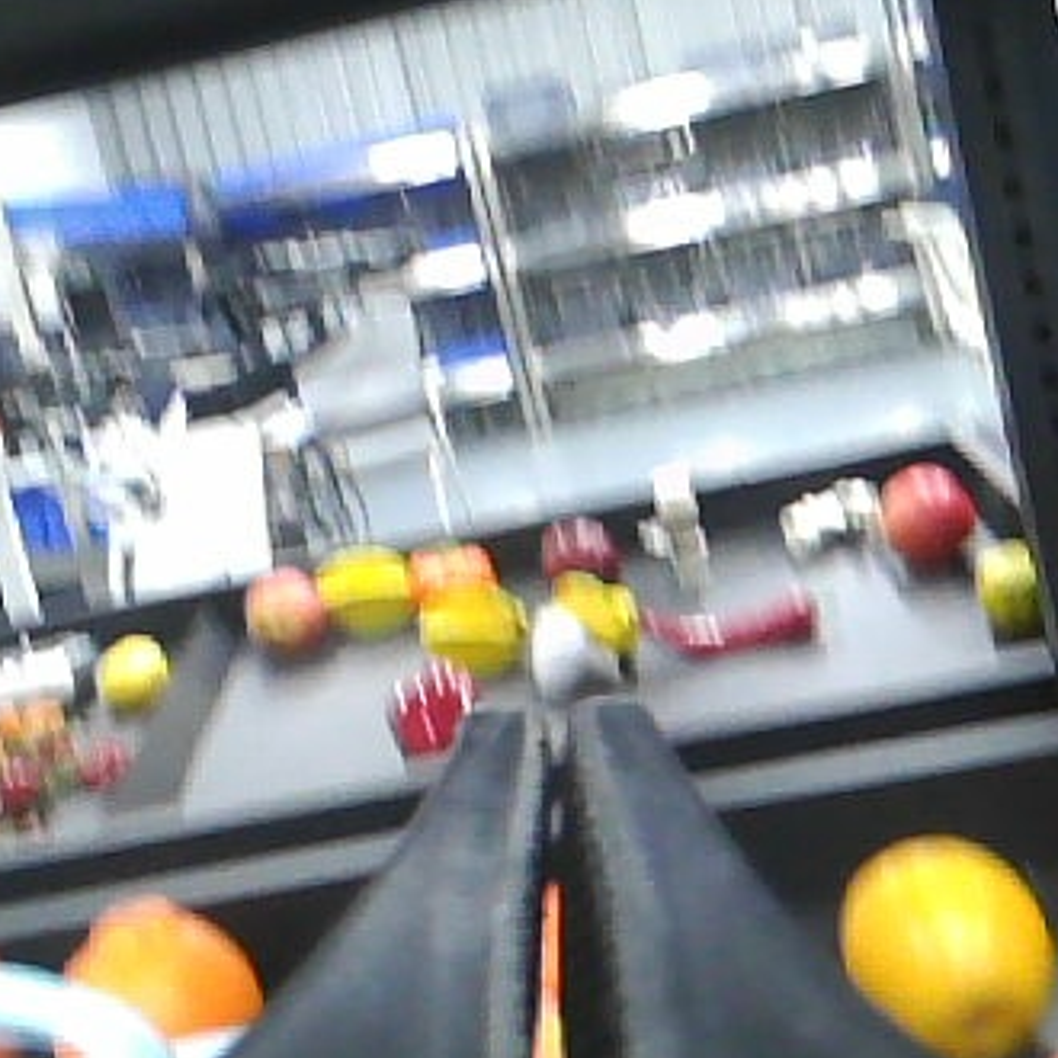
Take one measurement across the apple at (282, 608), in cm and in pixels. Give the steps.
Actual span ≈ 8.6 cm
Edge pixels: (270, 571), (297, 653)
Span in pixels = √((297 − 270)² + (653 − 571)²) = 86 px
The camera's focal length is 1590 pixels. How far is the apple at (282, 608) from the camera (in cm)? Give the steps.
Distance from the camera = focal length × actual span ÷ span in pixels = 1590 × 8.6 ÷ 86 = 159.0 cm
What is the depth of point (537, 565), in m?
1.618
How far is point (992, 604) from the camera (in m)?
1.180
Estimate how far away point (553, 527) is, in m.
1.588
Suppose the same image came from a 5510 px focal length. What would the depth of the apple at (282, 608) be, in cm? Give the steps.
Distance from the camera = focal length × actual span ÷ span in pixels = 5510 × 8.6 ÷ 86 = 551.0 cm
